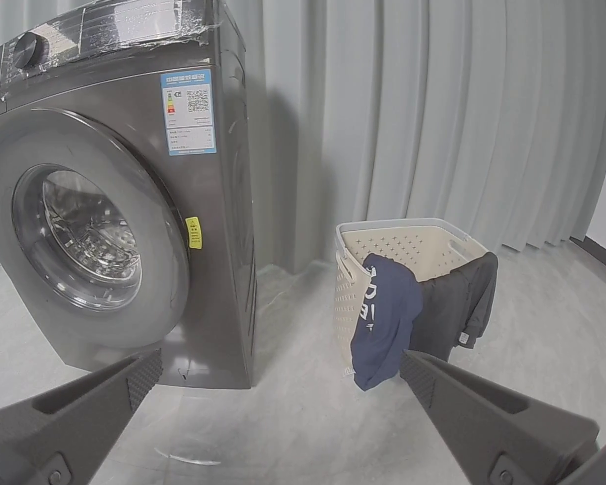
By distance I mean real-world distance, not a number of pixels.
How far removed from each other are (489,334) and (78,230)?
4.122ft

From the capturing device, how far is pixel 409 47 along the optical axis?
706mm

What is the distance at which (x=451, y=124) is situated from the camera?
85.8 cm

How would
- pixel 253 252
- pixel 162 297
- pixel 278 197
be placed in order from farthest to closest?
pixel 278 197, pixel 253 252, pixel 162 297

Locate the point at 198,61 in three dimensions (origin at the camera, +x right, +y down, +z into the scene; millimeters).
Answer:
(-125, -223, 255)

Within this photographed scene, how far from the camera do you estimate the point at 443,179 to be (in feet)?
3.160

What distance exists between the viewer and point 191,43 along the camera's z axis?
0.787ft

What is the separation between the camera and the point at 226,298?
1.455 feet

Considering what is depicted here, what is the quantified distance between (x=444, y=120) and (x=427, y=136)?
95mm

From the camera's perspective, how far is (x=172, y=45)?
9.27 inches

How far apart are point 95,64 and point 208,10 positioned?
6.64 inches

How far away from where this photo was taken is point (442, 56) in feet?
2.495

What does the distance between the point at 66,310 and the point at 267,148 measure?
0.779 metres

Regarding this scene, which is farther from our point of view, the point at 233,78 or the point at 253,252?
the point at 253,252

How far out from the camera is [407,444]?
0.508 metres

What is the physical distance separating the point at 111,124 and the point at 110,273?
0.355 metres

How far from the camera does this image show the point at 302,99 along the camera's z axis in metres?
0.735

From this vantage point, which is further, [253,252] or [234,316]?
[253,252]

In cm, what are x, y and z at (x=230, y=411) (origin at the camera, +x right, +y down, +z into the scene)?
(-17.4, 43.2, 56.9)

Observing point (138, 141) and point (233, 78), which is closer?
point (138, 141)

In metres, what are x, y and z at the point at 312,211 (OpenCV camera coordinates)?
(0.039, -0.117, 0.984)

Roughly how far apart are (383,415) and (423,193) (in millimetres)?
836

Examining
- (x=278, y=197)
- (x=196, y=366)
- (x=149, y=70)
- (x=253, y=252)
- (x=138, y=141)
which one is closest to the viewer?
(x=149, y=70)
